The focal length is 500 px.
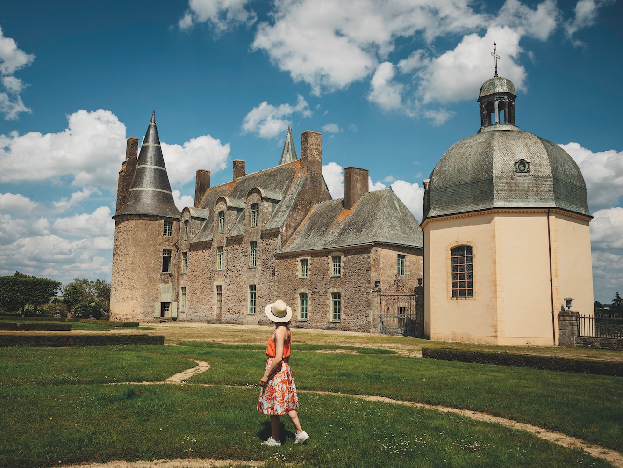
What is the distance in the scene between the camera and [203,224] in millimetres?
42395

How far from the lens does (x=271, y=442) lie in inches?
228

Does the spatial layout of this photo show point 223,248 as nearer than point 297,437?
No

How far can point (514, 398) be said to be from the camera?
338 inches

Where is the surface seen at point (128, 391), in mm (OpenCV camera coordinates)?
(-2984, 2568, 8005)

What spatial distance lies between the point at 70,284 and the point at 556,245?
33.8 m

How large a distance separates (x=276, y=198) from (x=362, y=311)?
38.8 ft

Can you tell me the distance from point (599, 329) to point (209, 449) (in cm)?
1888

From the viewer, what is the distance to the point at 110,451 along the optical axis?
5389 mm

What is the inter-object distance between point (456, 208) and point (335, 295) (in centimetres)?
1064

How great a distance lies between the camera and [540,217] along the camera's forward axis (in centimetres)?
1960

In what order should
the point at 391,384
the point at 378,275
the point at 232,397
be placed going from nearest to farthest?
1. the point at 232,397
2. the point at 391,384
3. the point at 378,275

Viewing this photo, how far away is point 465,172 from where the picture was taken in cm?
2096

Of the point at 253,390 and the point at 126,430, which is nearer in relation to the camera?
the point at 126,430

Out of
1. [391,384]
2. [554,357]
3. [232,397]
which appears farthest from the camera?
[554,357]

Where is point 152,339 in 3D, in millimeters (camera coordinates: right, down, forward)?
(-5538, 3645, 17099)

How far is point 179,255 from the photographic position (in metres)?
42.3

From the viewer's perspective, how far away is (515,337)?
1904 centimetres

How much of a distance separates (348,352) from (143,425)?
403 inches

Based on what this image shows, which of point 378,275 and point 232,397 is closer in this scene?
point 232,397

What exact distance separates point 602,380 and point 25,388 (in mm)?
11281

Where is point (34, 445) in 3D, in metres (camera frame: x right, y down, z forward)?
(-3.05, 2.32, 5.39)

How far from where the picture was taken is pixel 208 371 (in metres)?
11.0
